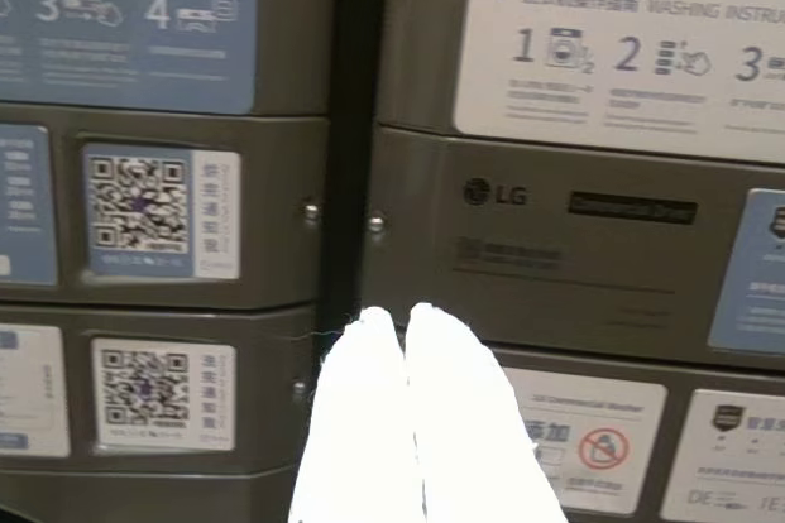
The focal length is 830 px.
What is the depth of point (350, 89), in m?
0.55
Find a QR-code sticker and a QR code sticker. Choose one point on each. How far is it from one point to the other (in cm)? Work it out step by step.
QR-code sticker: pixel (164, 383), depth ≈ 59.6 cm
QR code sticker: pixel (137, 185), depth ≈ 53.4 cm
Difference across the image ≈ 12.9 cm
Depth difference = 59.6 - 53.4 = 6.2 cm
Distance = sqrt(difference across the image^2 + depth difference^2) = sqrt(12.9^2 + 6.2^2) = 14.3 cm
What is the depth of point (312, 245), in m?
0.58
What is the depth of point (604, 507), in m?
0.60
